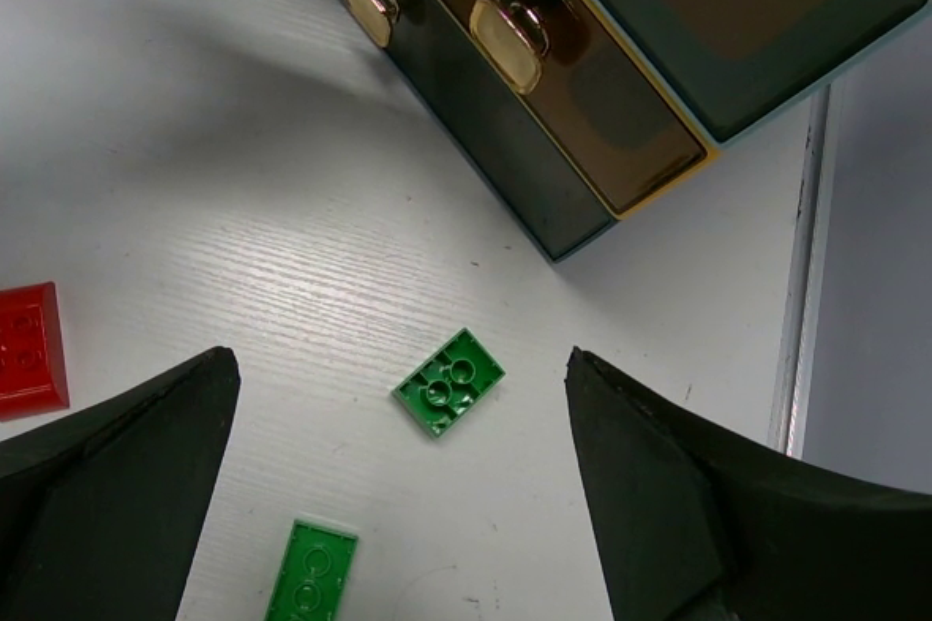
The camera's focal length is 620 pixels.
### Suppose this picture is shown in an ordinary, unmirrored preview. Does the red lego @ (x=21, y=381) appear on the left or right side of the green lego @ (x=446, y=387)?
left

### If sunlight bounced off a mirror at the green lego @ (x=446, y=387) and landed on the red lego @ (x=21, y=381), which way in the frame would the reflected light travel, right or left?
left

